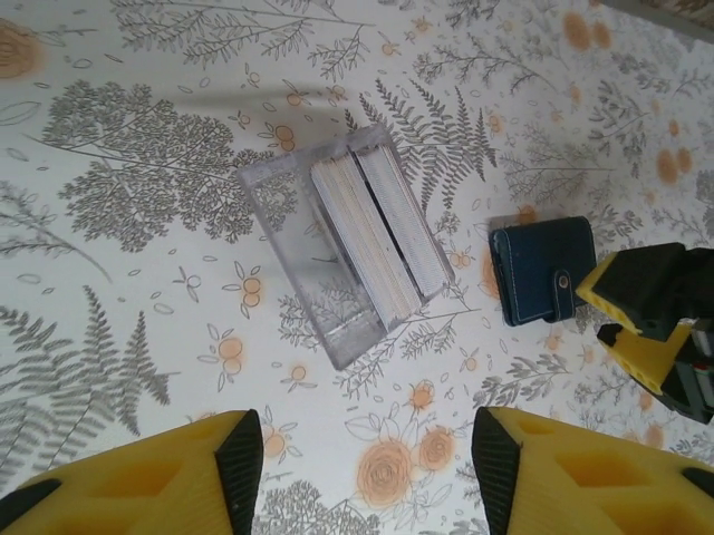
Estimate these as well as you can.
What's the remaining forward stroke to the card holder near column 541, row 269, in cm? approx. 23.7 cm
From fingertips to the credit cards near column 374, row 229, what's the distance, in cm? approx. 13.0 cm
Could you tell me how far to the left or right the card holder near column 541, row 269 is from the fingers, in cm? right by 13.9 cm
